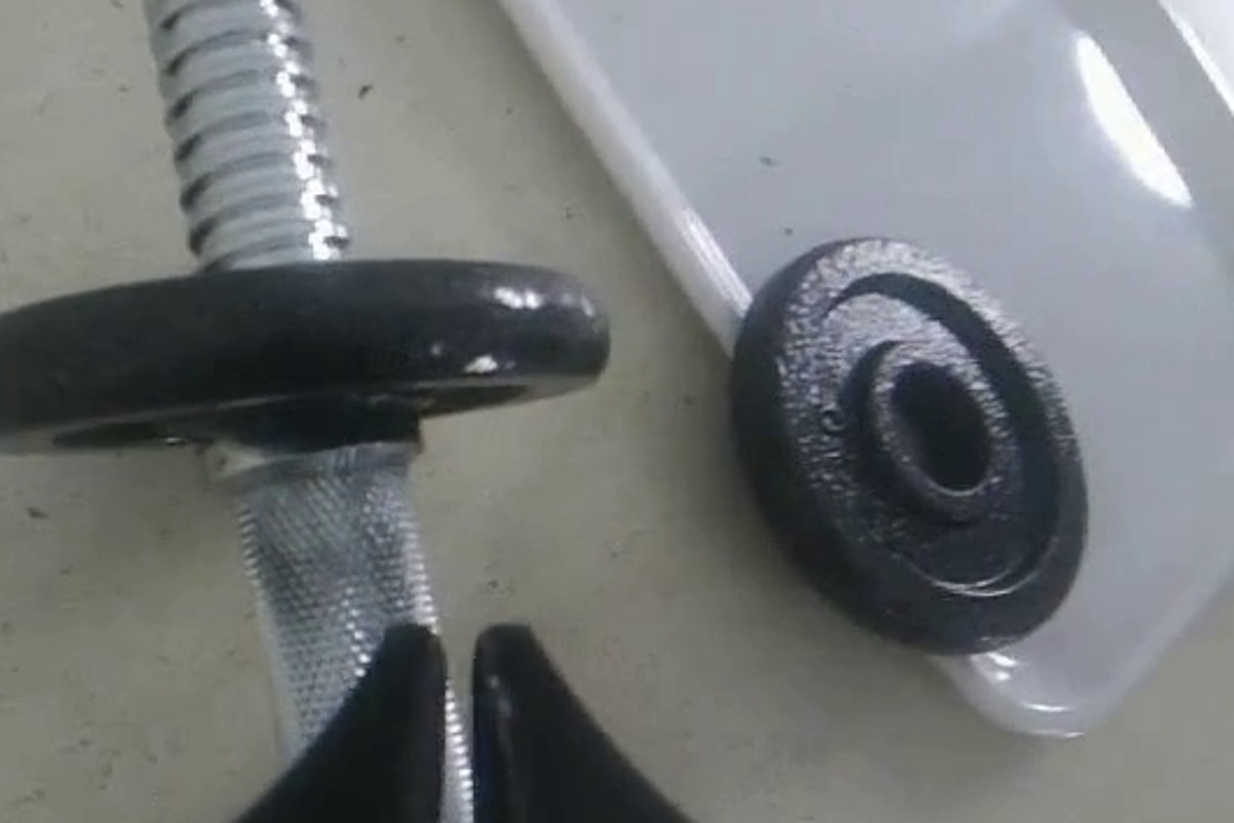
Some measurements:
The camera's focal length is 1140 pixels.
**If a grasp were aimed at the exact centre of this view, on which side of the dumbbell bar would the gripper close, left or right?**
right

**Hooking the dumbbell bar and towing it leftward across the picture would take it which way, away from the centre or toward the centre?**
away from the centre

